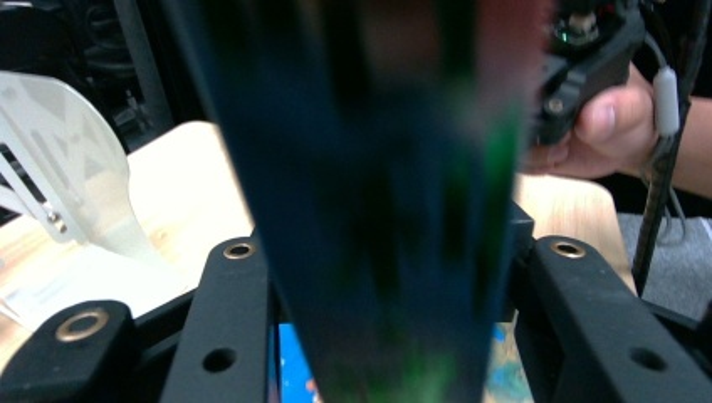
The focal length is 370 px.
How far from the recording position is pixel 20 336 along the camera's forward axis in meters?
0.277

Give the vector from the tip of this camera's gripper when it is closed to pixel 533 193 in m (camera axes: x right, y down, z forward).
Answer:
(0.185, -0.011, 0.289)

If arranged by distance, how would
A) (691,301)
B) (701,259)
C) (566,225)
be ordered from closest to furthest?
(566,225), (691,301), (701,259)

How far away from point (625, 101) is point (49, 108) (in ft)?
1.123

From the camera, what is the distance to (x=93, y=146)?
246 millimetres

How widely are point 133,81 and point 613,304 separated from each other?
6.847ft

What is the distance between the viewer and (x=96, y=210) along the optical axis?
12.00 inches

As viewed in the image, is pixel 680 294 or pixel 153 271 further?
pixel 680 294

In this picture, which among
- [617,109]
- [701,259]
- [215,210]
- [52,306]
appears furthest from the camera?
[701,259]

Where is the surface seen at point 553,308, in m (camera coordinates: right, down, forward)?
(0.035, 0.019, 0.064)

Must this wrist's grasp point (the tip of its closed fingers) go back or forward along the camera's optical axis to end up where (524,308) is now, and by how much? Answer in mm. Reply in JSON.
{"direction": "back", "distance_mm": 34}

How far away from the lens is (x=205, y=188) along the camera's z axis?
0.432m

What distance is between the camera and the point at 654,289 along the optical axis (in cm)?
112.7

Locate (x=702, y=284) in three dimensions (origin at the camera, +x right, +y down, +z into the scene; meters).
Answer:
(1.090, 0.260, 1.138)

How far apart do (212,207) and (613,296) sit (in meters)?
0.395

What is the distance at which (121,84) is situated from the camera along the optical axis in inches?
68.97

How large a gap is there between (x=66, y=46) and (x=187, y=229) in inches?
49.27

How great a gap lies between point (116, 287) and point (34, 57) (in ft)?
4.114

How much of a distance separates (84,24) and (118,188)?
5.622ft

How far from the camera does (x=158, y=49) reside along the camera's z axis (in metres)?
1.204

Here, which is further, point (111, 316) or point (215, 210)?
point (215, 210)

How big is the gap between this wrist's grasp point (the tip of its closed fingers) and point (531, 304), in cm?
4.9

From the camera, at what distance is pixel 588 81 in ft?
0.541

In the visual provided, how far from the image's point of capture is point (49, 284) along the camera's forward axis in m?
0.316

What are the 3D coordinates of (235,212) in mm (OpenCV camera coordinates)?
(-129, 11, 392)

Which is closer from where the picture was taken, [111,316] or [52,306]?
[111,316]

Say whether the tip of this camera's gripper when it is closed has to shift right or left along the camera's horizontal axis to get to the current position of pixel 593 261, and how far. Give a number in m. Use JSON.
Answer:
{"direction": "right", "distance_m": 0.037}
